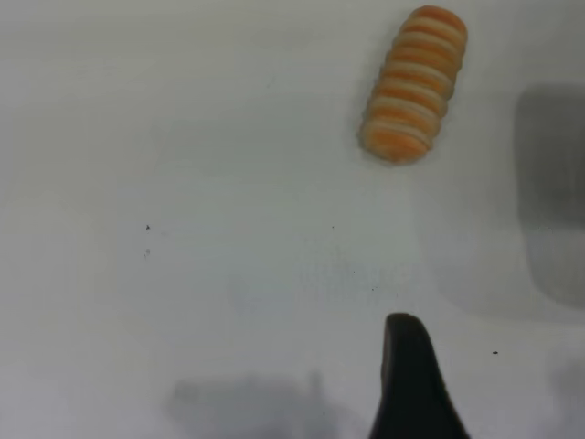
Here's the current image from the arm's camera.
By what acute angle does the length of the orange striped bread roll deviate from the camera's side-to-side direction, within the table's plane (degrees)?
68
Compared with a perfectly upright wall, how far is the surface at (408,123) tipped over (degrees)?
85
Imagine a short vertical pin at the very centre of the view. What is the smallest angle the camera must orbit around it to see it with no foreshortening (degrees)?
74
